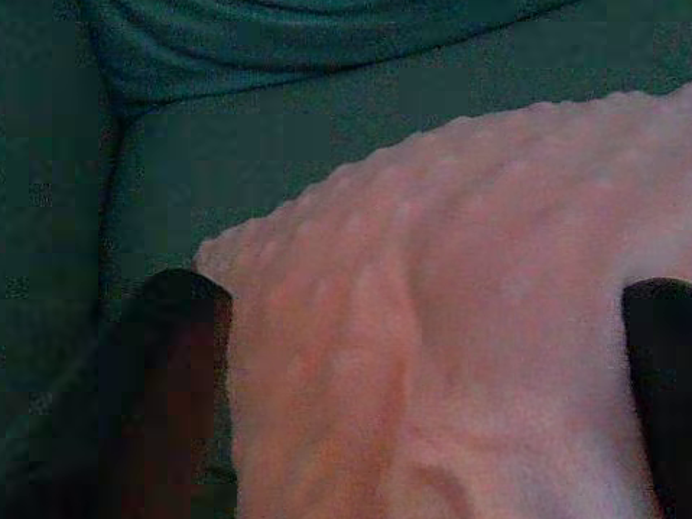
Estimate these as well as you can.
Prompt: Find the real distance, not the image one, between the point at 546,518 and the point at 671,330. (Unit: mm)
Response: Roughly 31 mm

Prompt: Would you say the point at 546,518 is behind the point at 123,234, depth-wise, from the camera's view? Answer yes or no.
Response: No

Prompt: How far off is the point at 533,432 from whoever took this picture, in mm?
Response: Roughly 85 mm

Prompt: How far does the point at 224,294 lie from the point of view of this shot, in mm?
Response: Roughly 98 mm

Prompt: For my depth test, please say which of the point at 671,330 and the point at 22,101 is the farther object.
Response: The point at 22,101

Prompt: Please tell me the depth of the point at 194,304 as seen from the camera. (Unit: mm)
Response: Roughly 85 mm

